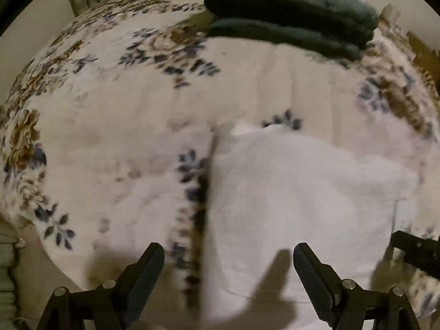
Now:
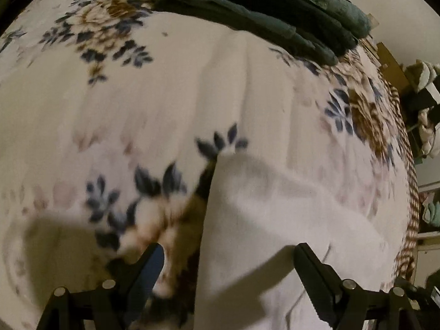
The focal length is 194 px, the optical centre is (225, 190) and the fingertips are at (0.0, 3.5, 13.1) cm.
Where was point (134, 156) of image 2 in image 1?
[218, 134]
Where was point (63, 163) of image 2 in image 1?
[159, 143]
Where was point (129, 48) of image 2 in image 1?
[201, 64]
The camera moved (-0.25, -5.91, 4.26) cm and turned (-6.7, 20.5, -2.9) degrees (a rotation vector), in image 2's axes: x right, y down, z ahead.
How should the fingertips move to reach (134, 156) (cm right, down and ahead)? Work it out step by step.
Same point in image 1: (218, 134)
Lens distortion: noticeable, but triangulation still works here
With the camera's turn undone = (218, 134) rotated by (6.7, -20.5, 2.9) degrees = (146, 100)
Shift in y = 100 - 156 = -56 px
Pixels from centre = 100 - 190 = -90 px
Depth = (focal length * move down - pixels from centre * move ahead) / shift = (194 * (-5.91) - (-90) * 4.26) / (-56) = (-1146.54 - (-383.4)) / (-56) = -763.14 / (-56) = 13.6 cm
Right of the camera: about -7.0 cm
Down from the camera: about -2.7 cm
Offset = (right, down, depth) - fingertips = (-7.0, -2.7, 13.6) - (0.0, 3.5, 13.1) = (-7.0, -6.2, 0.5) cm
Is that point where the fingertips would close? no
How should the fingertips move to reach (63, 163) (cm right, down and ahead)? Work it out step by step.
Same point in image 1: (159, 143)
Lens distortion: noticeable, but triangulation still works here
With the camera's turn undone = (159, 143) rotated by (6.7, -20.5, 2.9) degrees = (65, 98)
Shift in y = 98 - 163 = -65 px
Pixels from centre = 98 - 190 = -92 px
Depth = (focal length * move down - pixels from centre * move ahead) / shift = (194 * (-5.91) - (-92) * 4.26) / (-65) = (-1146.54 - (-391.92)) / (-65) = -754.62 / (-65) = 11.6 cm
Right of the camera: about -13.5 cm
Down from the camera: about -2.3 cm
Offset = (right, down, depth) - fingertips = (-13.5, -2.3, 11.6) - (0.0, 3.5, 13.1) = (-13.5, -5.8, -1.5) cm
Is that point where the fingertips would close? no
